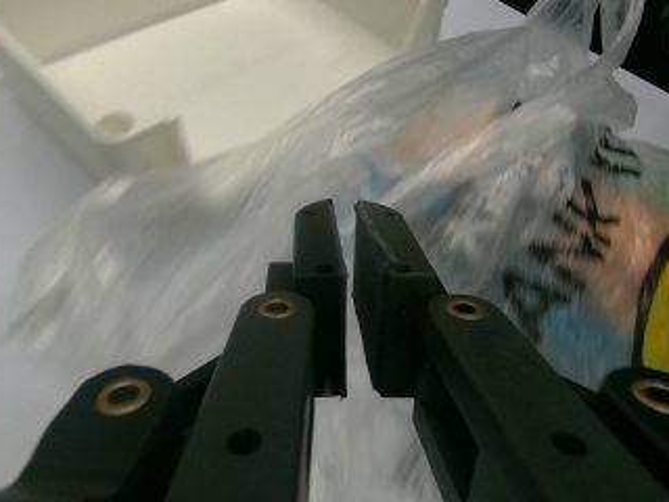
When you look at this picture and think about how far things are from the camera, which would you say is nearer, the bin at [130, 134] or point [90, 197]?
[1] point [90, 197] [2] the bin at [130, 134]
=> 2
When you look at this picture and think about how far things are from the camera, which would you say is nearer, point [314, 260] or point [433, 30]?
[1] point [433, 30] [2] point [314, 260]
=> 2
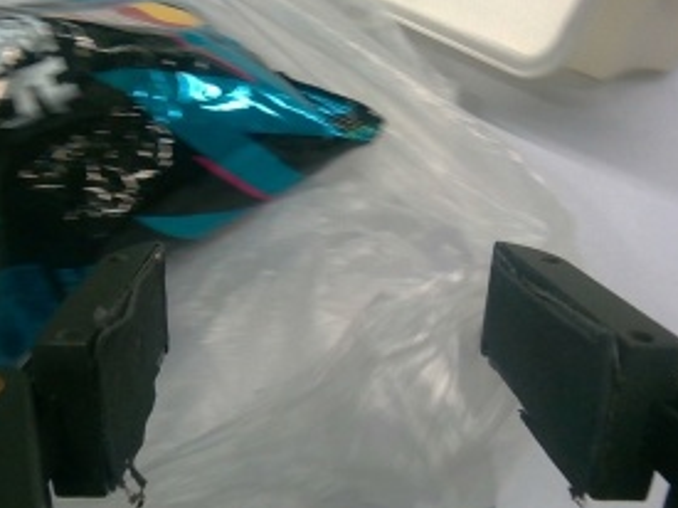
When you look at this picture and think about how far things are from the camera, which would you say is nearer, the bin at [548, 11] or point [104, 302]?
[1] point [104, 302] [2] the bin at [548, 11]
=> 1
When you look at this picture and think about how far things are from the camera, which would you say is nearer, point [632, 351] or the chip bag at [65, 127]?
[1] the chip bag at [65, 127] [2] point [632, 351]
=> 2
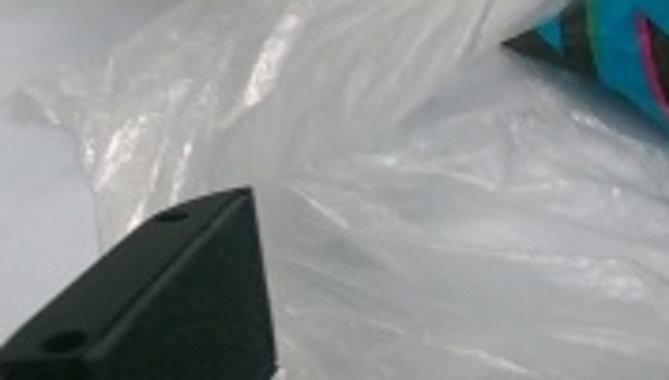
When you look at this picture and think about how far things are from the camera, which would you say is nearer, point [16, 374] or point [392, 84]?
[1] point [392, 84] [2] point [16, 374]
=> 2
